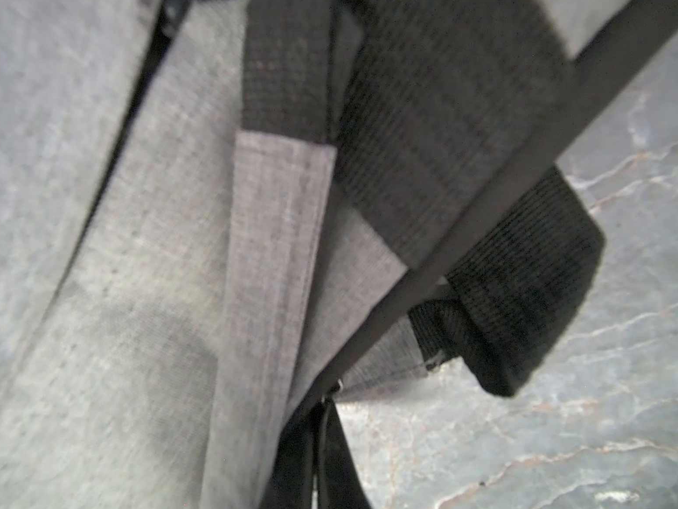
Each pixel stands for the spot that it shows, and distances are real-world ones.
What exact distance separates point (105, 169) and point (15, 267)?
3.1 centimetres

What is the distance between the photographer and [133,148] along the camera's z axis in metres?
0.060

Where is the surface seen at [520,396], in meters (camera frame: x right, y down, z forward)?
(0.058, 0.043, 0.103)

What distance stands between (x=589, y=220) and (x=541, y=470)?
0.080m

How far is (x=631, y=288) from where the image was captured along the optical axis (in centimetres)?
9.4

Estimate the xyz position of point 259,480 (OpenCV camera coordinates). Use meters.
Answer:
(-0.020, 0.053, 0.073)

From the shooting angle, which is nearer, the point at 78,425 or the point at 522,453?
the point at 78,425

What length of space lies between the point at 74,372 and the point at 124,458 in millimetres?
29

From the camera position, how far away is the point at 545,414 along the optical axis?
0.104m

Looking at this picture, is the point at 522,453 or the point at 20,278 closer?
the point at 20,278

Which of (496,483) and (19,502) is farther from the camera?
(496,483)

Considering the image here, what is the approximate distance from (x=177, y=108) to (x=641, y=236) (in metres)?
0.124

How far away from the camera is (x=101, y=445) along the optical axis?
7.5 centimetres

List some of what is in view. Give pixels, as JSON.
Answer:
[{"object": "black strap", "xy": [523, 285]}]

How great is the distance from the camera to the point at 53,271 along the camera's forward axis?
2.38 inches

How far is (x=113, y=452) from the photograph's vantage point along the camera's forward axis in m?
0.077

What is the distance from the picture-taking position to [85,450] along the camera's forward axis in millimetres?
74

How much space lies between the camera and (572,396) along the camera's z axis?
4.02 inches
